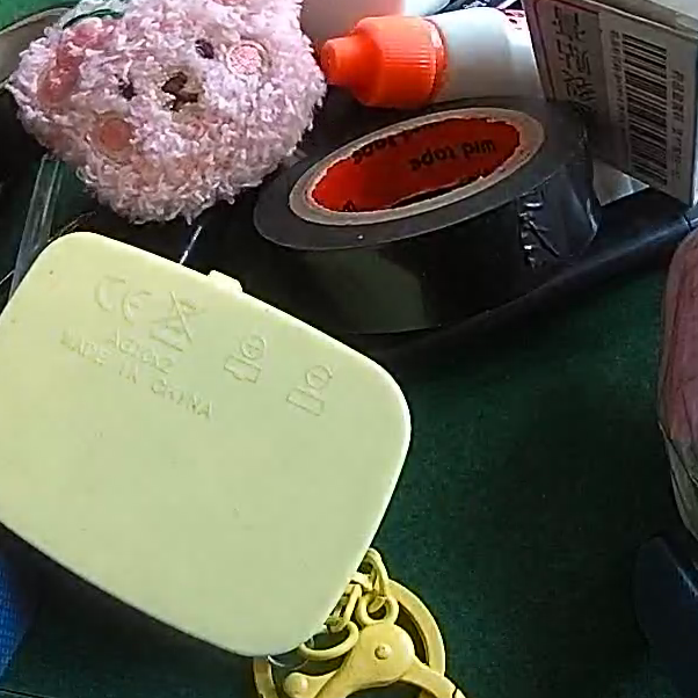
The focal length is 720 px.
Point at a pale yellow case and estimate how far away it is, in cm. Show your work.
Location: (187, 446)
Edge pixels: (96, 585), (259, 301)
Size in pixels = √((259 − 96)² + (585 − 301)²) = 327 px
True size ≈ 4.2 cm
Depth = focal length × true size / size in pixels = 720 × 4.2 / 327 = 9.2 cm
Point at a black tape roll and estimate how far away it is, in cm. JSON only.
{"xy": [419, 222], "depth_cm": 10.3}
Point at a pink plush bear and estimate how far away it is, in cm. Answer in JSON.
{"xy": [174, 96], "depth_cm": 11.3}
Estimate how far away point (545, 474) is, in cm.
11.9
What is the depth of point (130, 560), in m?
0.084
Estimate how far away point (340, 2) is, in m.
0.153
